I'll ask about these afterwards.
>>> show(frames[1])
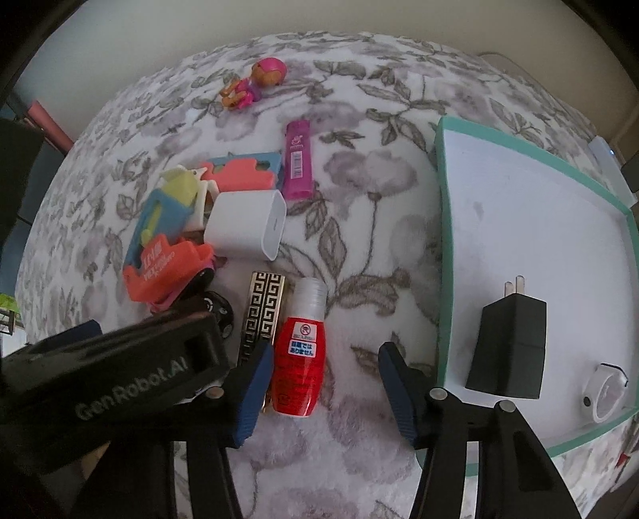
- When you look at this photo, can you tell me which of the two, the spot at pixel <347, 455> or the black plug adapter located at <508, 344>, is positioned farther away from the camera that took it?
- The spot at pixel <347, 455>, I'd say.
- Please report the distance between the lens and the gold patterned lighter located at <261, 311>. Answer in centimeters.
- 13.4cm.
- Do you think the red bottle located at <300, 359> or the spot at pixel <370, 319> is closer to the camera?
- It looks like the red bottle located at <300, 359> is nearer.
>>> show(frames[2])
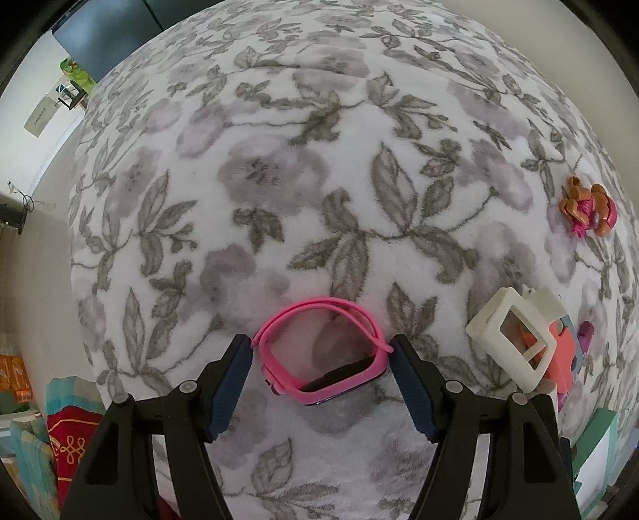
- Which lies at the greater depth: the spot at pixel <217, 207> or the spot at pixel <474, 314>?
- The spot at pixel <217, 207> lies farther out.
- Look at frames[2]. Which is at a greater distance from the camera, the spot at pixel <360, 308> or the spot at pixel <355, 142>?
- It would be the spot at pixel <355, 142>.
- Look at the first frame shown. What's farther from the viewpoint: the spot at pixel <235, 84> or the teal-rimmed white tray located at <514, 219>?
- The spot at pixel <235, 84> is farther.
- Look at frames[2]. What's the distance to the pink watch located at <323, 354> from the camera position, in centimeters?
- 12.5cm or so.
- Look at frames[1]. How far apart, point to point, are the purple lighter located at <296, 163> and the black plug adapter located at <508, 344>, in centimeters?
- Estimated: 17.4cm.
